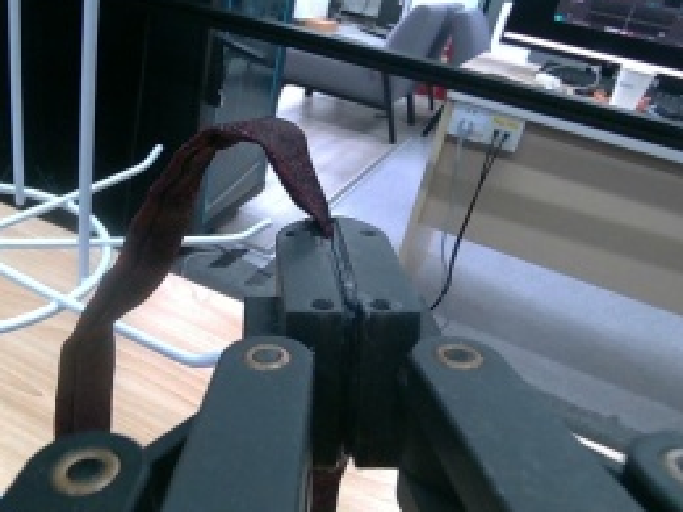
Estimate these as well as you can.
Input: Which is nearer in depth, the spot at (227, 316) or the spot at (637, 56)? Answer in a sentence.
Output: The nearer to the camera, of the spot at (227, 316) and the spot at (637, 56), is the spot at (227, 316).
Input: Find the difference in distance from the camera, the spot at (584, 66) versus the spot at (303, 298). Give it in m. Answer in a sentence.
Output: Relative to the spot at (303, 298), the spot at (584, 66) is further back by 1.56m.
Input: How far into the scene is the spot at (589, 19), counting from the camera? Give it in m. Answer in a sentence.
Output: From where the picture was taken, the spot at (589, 19) is about 1.60m away.
Input: What's the straight distance from the spot at (584, 66) over to the spot at (274, 426)? Give it in m. Answer in a sentence.
Output: Between the spot at (584, 66) and the spot at (274, 426), the distance is 1.80m.
Input: Where along the depth axis is the spot at (274, 426), counting from the camera? Give it in m. Answer in a sentence.
Output: The distance from the camera to the spot at (274, 426) is 0.06m.
Input: Could you estimate how far the spot at (660, 38) is from the camera? Give it in m. Answer in a sentence.
Output: The spot at (660, 38) lies at roughly 1.57m from the camera.
